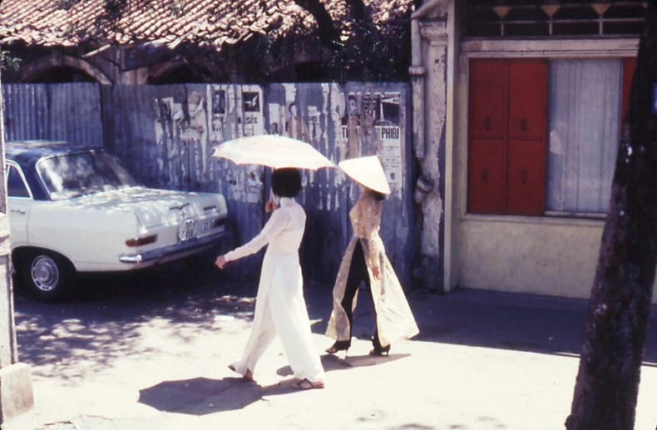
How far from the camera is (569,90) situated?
31.4 feet

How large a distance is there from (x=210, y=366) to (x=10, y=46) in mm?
10155

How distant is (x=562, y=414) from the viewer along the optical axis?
646 cm

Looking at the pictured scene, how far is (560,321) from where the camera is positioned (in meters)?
8.92

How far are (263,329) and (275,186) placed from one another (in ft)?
3.63

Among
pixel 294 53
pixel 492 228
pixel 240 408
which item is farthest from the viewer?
pixel 294 53

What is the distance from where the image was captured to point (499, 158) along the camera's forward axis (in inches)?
386

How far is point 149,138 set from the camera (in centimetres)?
1141

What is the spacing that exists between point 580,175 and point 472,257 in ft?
4.76

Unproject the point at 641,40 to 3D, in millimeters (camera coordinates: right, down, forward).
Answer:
(1647, -919, 4805)

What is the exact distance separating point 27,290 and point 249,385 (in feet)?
13.5

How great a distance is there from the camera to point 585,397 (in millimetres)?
5062

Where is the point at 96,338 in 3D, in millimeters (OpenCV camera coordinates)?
(-2173, 1163, 8570)

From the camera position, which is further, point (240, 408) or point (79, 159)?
point (79, 159)

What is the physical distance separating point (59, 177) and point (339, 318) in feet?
12.8

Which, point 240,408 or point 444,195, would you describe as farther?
point 444,195

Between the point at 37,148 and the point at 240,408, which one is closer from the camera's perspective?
the point at 240,408

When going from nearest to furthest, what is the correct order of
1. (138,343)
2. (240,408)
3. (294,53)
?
(240,408)
(138,343)
(294,53)

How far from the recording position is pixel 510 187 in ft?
32.3

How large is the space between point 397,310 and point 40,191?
4.21m

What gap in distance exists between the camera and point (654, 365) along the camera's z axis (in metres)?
7.57

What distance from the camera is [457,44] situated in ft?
32.0

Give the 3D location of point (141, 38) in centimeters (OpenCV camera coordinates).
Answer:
(-300, -283, 1466)
